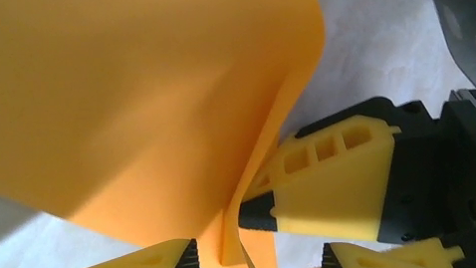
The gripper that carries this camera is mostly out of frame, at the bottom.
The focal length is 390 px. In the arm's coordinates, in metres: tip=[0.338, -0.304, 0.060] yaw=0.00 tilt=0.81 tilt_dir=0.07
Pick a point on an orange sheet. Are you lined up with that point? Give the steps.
Orange sheet: pixel (134, 36)
Going straight down, the gripper lands at: (159, 189)
Gap right in the image ≈ -0.003 m
Gap up in the image ≈ 0.048 m
Image right, in the arm's axes = (cos(yaw), sin(yaw)) = (cos(0.00), sin(0.00)) = (1.000, 0.000)
Image up, in the arm's axes = (-sin(yaw), cos(yaw)) = (0.000, 1.000)
Move = gap right × image right + gap up × image up = -0.003 × (1.000, 0.000) + 0.048 × (0.000, 1.000) = (-0.003, 0.048) m
New position = tip + move = (0.338, -0.304) + (-0.003, 0.048) = (0.335, -0.256) m
Distance to move = √((-0.003)² + 0.048²) = 0.048 m
Lined up (within 0.02 m)? 0.048 ≥ 0.02, so no
